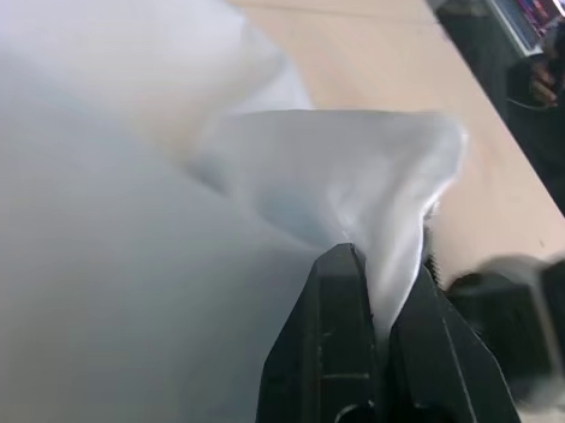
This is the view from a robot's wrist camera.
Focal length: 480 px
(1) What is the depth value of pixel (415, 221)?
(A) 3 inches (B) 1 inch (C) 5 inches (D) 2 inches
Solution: (A)
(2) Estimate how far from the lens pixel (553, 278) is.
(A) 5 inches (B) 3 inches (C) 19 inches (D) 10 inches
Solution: (A)
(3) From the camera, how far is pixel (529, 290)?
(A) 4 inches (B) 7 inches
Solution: (B)
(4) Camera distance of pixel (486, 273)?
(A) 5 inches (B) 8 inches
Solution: (B)
